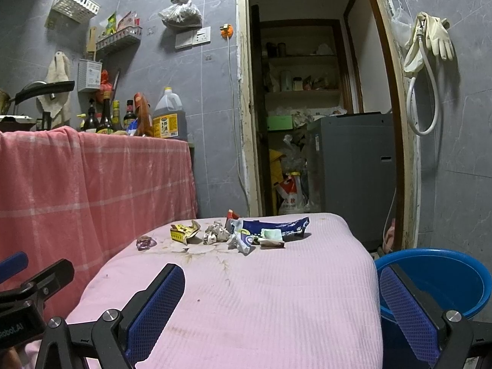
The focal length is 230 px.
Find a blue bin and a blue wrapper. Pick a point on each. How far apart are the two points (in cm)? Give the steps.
Blue bin: pixel (454, 277), depth ~ 39.7 cm
Blue wrapper: pixel (296, 228), depth ~ 40.9 cm
Offset in the image plane ~ 38.7 cm
Depth offset = 40.9 - 39.7 = 1.2 cm
Distance = sqrt(offset in the image plane**2 + depth offset**2) = sqrt(38.7**2 + 1.2**2) = 38.7 cm
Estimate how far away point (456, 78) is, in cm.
61.8
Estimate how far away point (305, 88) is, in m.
2.074
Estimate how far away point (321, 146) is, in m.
1.281
